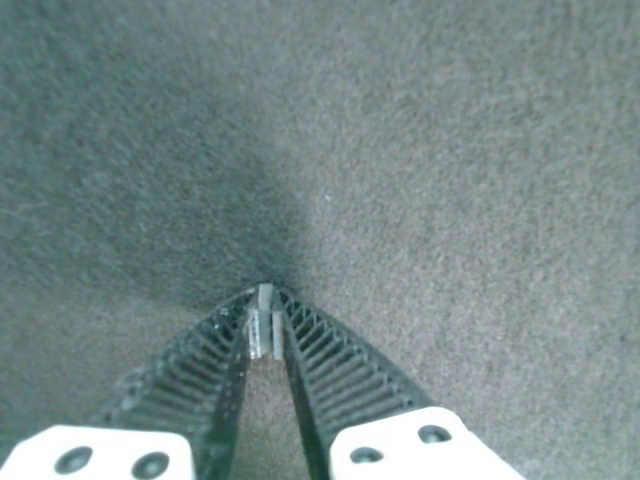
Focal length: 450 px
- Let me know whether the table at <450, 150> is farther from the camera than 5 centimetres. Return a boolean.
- True
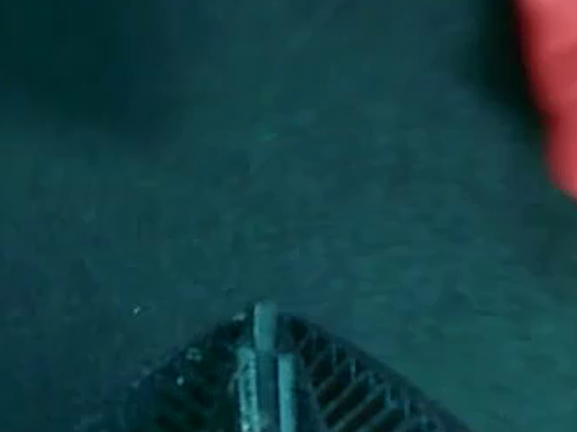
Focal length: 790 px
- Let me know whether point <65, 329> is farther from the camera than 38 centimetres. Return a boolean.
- False
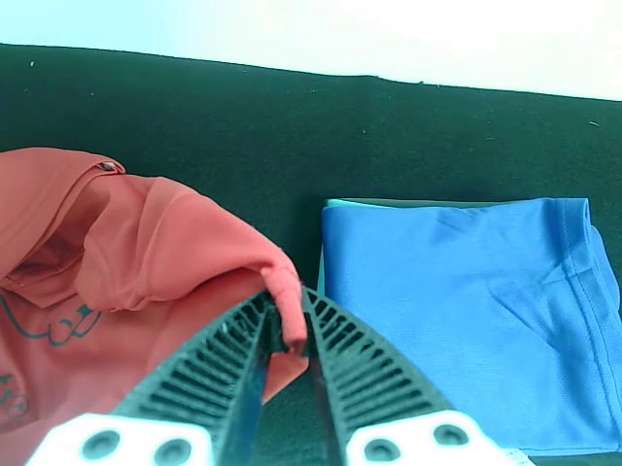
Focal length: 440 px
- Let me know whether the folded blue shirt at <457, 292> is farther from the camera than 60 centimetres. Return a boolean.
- False
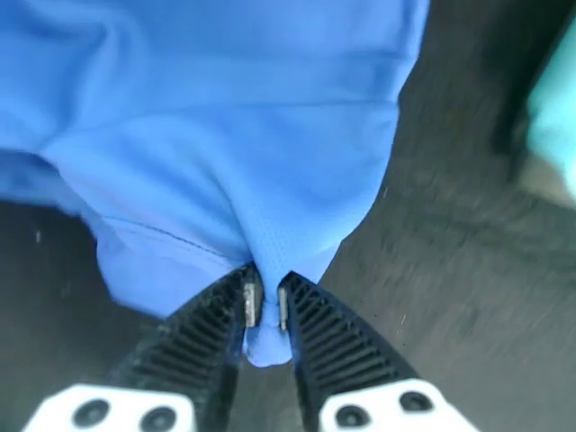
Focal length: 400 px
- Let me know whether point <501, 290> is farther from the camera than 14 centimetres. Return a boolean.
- True
